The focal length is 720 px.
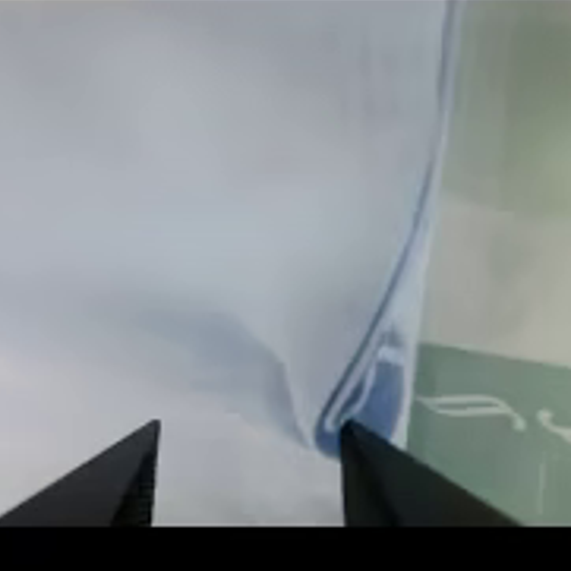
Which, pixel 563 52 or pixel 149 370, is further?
pixel 149 370

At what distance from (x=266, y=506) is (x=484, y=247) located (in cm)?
14.1

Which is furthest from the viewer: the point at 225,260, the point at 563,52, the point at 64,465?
the point at 64,465

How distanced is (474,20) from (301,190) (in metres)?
0.059

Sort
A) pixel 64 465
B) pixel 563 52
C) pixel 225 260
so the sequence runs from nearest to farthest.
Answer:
pixel 563 52, pixel 225 260, pixel 64 465

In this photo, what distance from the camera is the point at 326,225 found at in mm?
196

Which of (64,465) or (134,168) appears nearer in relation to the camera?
(134,168)

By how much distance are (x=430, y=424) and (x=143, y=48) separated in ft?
0.445

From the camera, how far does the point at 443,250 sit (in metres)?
0.188

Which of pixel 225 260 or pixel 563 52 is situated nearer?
pixel 563 52

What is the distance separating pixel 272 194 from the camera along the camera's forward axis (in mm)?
196

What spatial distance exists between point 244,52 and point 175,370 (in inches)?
4.60

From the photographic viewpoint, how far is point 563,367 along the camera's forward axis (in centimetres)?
19.4

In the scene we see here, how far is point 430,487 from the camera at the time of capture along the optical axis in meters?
0.150

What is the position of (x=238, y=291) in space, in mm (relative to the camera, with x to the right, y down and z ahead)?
(-14, 2, 220)

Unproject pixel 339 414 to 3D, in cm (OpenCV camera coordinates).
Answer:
(1.7, 4.2, 23.3)

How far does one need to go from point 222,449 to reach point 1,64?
5.88 inches

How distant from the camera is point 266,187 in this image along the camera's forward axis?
196 mm

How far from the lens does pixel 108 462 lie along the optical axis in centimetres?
15.8

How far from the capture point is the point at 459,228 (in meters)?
0.182

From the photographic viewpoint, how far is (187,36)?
0.592 feet

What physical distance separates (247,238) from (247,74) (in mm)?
48

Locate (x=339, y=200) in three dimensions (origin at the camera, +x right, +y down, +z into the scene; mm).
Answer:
(14, -22, 190)
